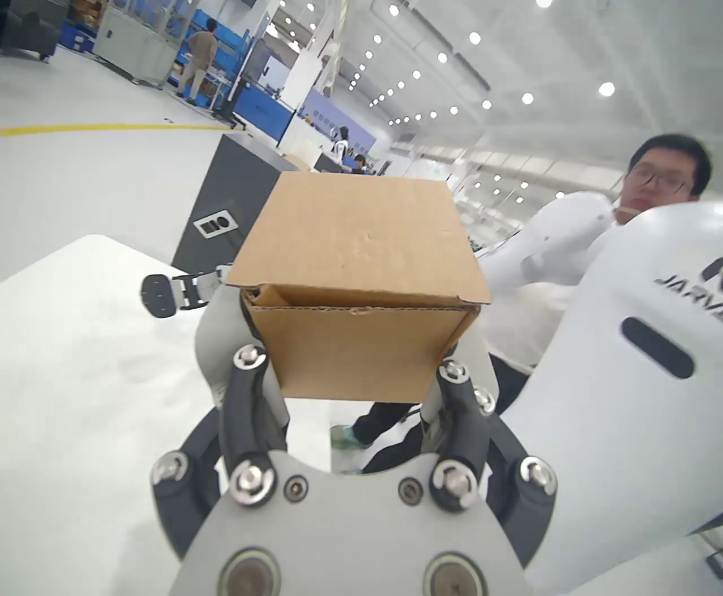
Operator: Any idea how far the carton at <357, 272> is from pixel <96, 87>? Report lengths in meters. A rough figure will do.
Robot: That's roughly 5.1m.
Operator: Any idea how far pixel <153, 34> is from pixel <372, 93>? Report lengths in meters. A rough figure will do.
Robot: That's roughly 5.0m.
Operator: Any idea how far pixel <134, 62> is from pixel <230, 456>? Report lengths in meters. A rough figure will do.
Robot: That's roughly 6.7m.
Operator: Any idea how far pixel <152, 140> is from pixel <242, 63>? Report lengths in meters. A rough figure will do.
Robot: That's roughly 4.6m.
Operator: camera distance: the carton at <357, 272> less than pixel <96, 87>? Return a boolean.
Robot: True
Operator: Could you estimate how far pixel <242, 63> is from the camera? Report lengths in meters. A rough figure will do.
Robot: Estimated at 5.7m.
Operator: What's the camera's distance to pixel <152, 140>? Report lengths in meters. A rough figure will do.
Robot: Somewhere near 2.8m.
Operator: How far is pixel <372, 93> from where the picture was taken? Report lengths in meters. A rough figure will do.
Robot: 7.0m.
